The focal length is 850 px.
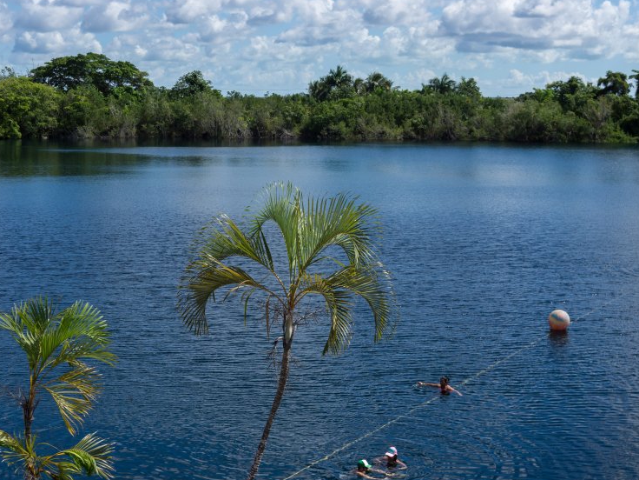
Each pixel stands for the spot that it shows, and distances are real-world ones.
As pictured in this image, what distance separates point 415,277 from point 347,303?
2976 cm

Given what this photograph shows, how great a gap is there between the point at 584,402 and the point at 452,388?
15.0 feet

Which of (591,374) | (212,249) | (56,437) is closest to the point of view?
(212,249)

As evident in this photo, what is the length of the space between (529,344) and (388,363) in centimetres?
664

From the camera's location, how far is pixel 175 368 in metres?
32.6

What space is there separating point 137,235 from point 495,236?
25991mm

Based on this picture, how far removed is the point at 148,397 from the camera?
1172 inches

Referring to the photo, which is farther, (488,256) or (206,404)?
(488,256)

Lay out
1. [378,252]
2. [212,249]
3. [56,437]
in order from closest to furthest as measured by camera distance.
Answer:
[212,249] → [56,437] → [378,252]

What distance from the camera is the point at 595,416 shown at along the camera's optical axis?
28.1 m

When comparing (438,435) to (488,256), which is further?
(488,256)

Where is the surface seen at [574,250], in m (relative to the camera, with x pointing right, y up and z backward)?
(16.94, -0.72, -56.28)

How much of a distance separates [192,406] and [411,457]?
26.0 feet

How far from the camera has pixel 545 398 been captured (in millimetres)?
29772

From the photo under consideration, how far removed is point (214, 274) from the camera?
18415mm

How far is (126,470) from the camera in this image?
24597 millimetres

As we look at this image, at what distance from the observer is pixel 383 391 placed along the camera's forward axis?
99.6 ft

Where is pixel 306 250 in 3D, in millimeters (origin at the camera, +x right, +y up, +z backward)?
(-274, -238, -18687)

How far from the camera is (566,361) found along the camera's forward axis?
3384 centimetres

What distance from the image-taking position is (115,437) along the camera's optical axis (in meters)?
26.7

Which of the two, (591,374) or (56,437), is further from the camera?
(591,374)

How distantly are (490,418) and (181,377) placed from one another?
1133 cm

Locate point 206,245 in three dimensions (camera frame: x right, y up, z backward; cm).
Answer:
(-249, -12, -1887)
